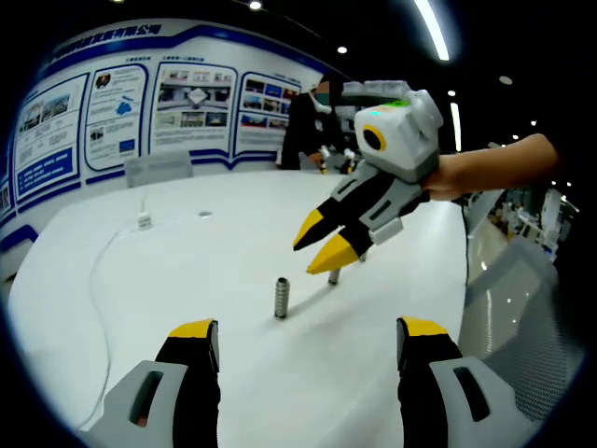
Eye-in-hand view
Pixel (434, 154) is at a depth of 5.8 inches.
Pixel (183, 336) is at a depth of 3.0 inches.
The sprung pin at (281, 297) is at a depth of 8.1 inches.
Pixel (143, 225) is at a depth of 13.5 inches.
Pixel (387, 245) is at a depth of 17.3 inches.
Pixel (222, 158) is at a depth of 80.6 inches.
